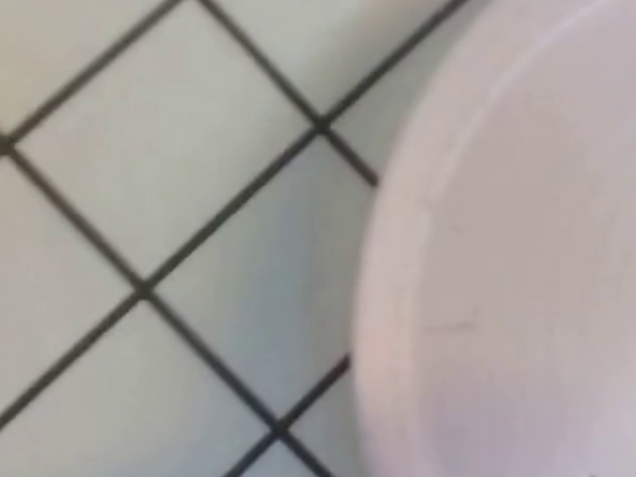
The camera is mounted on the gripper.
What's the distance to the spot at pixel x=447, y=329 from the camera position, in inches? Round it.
Approximately 10in.
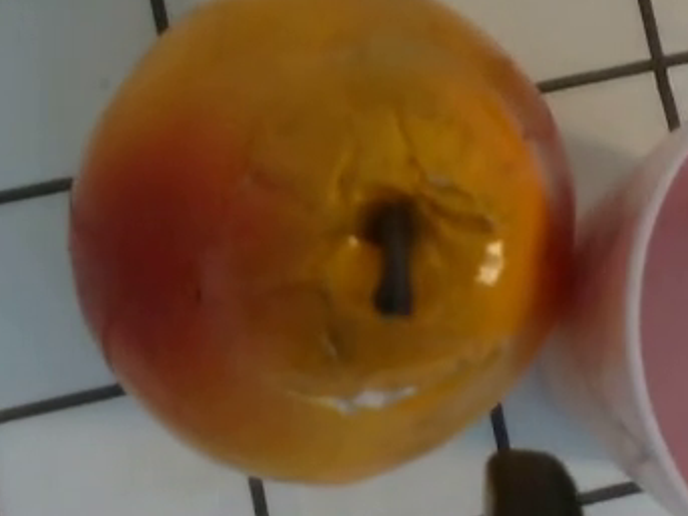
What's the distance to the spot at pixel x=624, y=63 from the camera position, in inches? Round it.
Approximately 11in.
